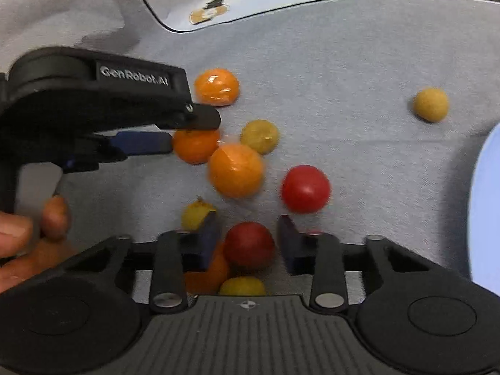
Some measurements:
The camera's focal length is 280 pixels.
how wide the bright red fruit at pixel 305,190 is? No need to be exact. 32mm
Determine whether the plain grey cloth at pixel 336,72 or the bright red fruit at pixel 305,190 is closer to the camera. The bright red fruit
